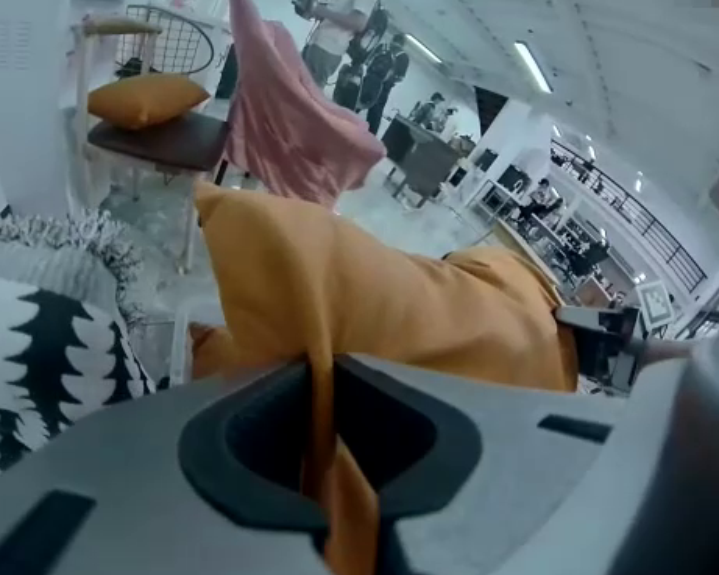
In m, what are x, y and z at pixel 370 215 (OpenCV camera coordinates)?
(0.089, -0.531, 1.703)

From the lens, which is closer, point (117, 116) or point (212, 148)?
point (117, 116)

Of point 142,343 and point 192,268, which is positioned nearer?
point 142,343

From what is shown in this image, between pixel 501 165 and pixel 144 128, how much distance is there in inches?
227.67

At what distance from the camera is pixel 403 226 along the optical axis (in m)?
1.909

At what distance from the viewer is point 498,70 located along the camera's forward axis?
10.863 ft

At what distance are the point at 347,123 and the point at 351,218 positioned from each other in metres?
0.928

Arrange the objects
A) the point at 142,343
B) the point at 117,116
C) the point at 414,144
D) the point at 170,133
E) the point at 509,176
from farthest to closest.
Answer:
the point at 509,176 → the point at 414,144 → the point at 142,343 → the point at 170,133 → the point at 117,116

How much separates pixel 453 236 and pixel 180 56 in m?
2.811

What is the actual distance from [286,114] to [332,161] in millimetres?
205

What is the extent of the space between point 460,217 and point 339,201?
2.611 metres

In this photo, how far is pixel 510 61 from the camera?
2.780 metres

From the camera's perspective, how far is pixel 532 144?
13.446 feet

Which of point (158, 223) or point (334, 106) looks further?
point (334, 106)

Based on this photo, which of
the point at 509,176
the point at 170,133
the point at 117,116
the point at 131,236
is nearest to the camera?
the point at 117,116

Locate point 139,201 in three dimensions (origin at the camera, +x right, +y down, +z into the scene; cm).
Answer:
(-88.7, -31.6, 66.3)

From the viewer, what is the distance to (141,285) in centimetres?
53.6

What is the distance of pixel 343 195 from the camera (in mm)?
1692

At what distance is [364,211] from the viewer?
5.603 feet

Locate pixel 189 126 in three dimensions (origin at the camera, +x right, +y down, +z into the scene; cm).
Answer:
(-47.3, -44.1, 45.5)

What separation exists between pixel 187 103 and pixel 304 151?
1.265ft

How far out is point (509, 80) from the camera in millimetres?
3371

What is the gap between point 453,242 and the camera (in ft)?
7.766
